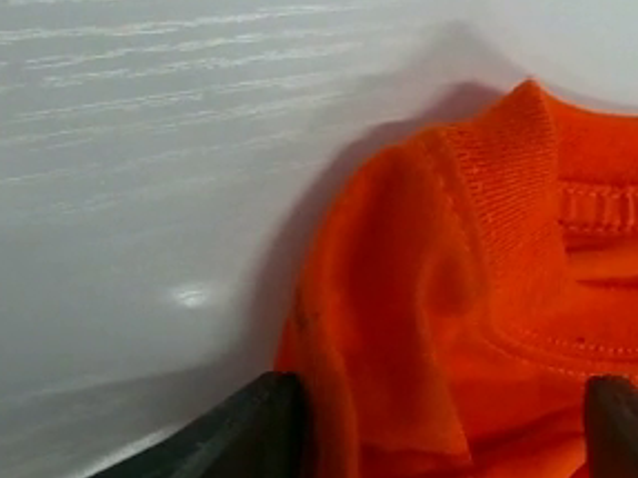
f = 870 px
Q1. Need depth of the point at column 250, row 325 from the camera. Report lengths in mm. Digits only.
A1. 150

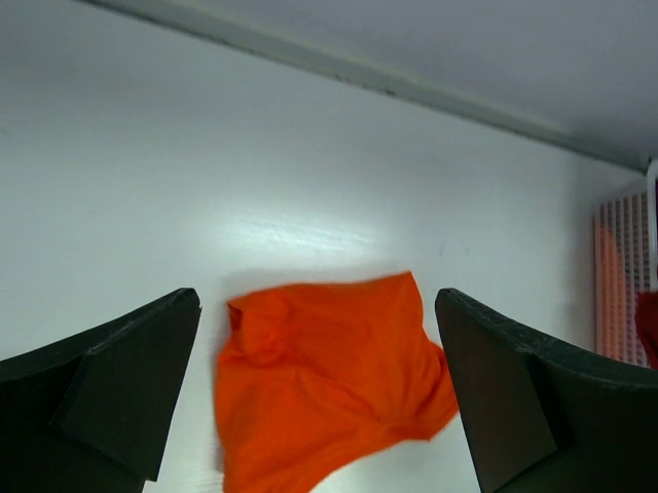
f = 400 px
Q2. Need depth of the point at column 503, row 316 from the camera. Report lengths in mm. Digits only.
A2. 110

